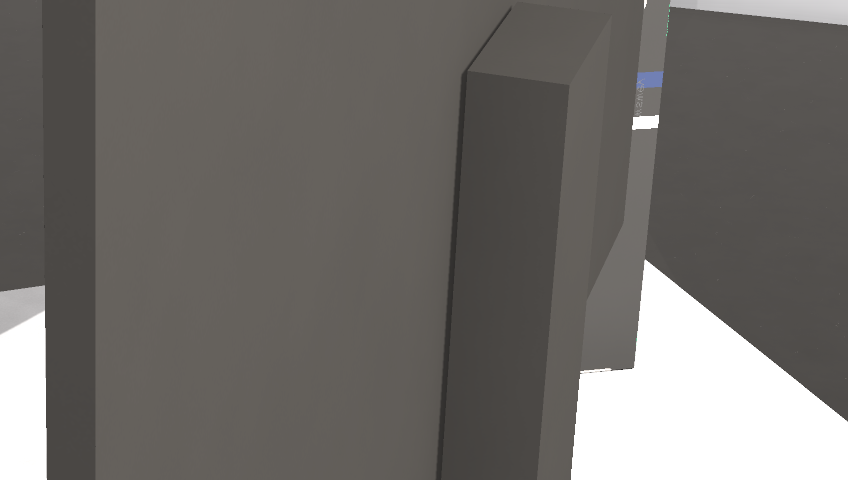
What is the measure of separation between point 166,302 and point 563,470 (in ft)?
0.97

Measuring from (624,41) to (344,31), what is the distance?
0.38 metres

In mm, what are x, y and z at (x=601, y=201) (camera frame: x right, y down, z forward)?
(61, -13, 863)

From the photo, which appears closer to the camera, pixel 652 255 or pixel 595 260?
pixel 595 260

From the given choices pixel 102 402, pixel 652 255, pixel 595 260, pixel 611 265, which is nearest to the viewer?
pixel 102 402

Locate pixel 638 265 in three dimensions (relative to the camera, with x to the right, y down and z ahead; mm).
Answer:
(91, 11, 1057)

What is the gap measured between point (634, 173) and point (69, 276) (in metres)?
0.68

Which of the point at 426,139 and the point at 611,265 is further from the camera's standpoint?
the point at 611,265

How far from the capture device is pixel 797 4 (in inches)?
171.44

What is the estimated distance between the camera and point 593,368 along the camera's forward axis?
107.1 centimetres

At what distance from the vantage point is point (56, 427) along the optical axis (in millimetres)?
379

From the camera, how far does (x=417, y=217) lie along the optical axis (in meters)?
0.58

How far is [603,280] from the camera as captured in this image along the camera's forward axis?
105.4cm

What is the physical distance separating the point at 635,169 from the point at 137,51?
67.9 cm

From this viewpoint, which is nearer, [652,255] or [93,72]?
[93,72]

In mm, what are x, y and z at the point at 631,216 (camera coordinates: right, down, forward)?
(87, -10, 1046)

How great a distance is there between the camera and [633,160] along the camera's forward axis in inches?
40.73

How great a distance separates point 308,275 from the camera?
48.8 centimetres

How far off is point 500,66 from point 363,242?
0.09 metres

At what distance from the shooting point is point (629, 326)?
3.504 ft

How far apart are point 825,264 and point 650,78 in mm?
2451

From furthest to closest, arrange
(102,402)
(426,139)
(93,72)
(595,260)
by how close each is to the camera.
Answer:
(595,260) > (426,139) > (102,402) > (93,72)

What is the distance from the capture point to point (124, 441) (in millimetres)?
392
